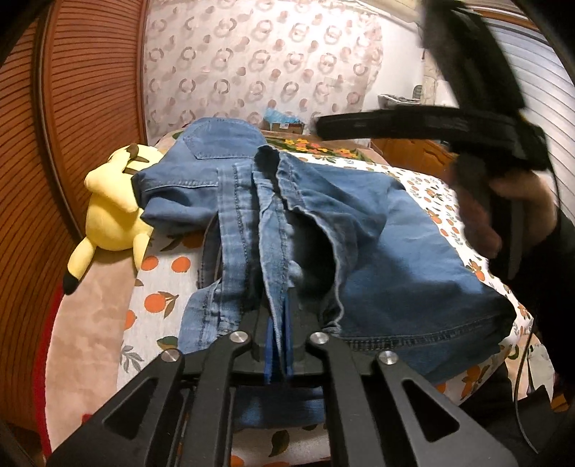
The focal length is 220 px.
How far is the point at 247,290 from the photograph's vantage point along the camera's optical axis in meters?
0.130

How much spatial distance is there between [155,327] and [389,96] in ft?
7.943

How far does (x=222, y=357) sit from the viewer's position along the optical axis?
65mm

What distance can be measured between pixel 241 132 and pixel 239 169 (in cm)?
20.3

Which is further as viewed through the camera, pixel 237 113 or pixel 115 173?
pixel 237 113

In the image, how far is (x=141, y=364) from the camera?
0.405ft

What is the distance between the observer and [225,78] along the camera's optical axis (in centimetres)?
148.4

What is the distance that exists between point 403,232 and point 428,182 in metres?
0.349

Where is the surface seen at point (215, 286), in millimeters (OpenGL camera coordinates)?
(-41, -28, -131)

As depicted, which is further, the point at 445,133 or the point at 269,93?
the point at 269,93

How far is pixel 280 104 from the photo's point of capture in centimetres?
175.3

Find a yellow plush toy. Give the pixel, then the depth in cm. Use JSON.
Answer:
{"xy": [111, 212], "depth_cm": 39.4}

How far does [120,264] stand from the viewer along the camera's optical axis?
438 millimetres

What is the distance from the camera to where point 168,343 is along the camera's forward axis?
0.143 meters

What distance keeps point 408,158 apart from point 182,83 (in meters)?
2.060

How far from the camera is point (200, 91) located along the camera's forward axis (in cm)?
151.5

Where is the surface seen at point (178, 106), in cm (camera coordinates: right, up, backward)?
(-92.7, 119.5, -155.9)

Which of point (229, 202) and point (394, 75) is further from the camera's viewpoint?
point (394, 75)
